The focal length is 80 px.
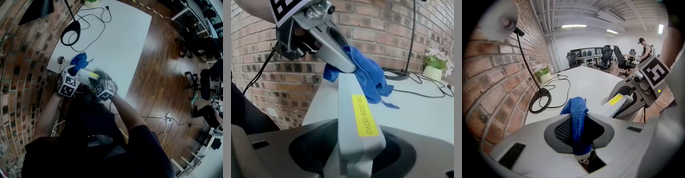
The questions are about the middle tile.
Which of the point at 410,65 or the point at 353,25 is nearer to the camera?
the point at 353,25

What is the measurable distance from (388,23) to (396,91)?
346 mm

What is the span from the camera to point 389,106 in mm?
155

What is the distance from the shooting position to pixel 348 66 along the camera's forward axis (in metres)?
0.138

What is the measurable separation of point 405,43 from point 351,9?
338 mm

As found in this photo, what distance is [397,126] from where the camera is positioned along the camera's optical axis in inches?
4.36

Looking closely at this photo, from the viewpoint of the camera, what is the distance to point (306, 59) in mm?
386

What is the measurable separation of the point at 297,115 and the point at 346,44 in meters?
0.629

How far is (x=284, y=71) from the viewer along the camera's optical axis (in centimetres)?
41.3

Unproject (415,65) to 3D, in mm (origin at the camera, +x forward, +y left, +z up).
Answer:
(392, -472, 141)

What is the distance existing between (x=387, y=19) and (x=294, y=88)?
63.4 cm

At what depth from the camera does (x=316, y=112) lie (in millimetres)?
139

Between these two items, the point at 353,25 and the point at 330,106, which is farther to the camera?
the point at 353,25

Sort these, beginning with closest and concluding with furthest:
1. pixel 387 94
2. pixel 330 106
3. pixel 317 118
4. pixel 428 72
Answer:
pixel 317 118 < pixel 330 106 < pixel 387 94 < pixel 428 72

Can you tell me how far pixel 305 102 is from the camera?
520mm

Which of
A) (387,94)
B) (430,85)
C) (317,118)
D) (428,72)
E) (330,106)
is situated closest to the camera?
(317,118)

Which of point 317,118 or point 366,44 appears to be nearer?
point 317,118

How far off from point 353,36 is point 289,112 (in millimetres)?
673

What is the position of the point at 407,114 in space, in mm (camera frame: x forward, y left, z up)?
(131, -128, -55)

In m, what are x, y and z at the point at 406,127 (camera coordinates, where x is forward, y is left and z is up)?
(0.106, -0.102, -0.068)

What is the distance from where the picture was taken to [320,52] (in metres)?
0.118

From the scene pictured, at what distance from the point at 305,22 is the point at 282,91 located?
53.0 cm

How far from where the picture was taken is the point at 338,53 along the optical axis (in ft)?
0.389
